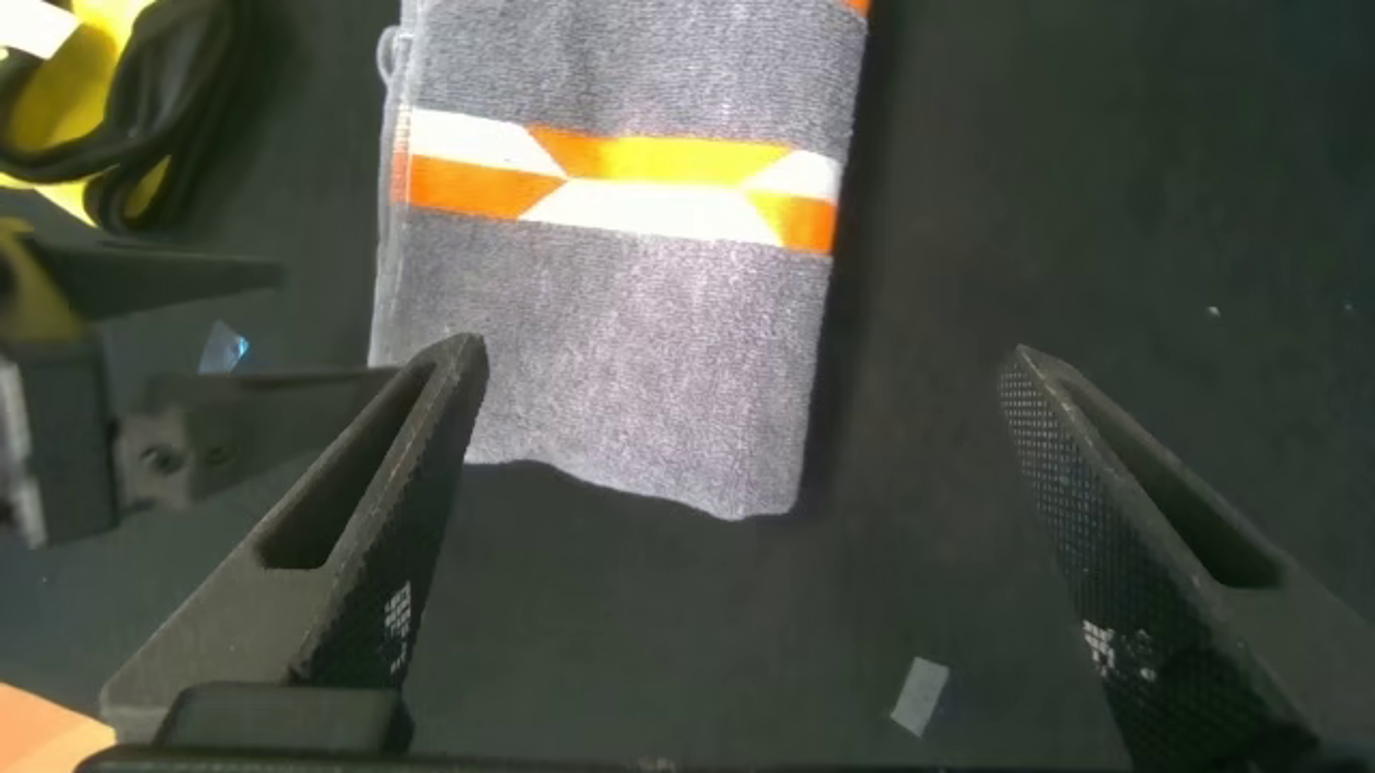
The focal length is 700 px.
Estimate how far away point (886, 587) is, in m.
0.270
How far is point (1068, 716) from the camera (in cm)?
26.1
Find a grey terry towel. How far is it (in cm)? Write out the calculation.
Location: (617, 138)
Opposite edges: (381, 247), (830, 260)
Span in pixels = sqrt((830 - 381)**2 + (260 - 247)**2) = 449 px
Real span ~ 15.3 cm
Depth = focal length * real span / span in pixels = 700 * 15.3 / 449 = 23.9 cm
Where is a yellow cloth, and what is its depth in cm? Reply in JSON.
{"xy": [59, 108], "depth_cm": 28.0}
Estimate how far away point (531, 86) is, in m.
0.231
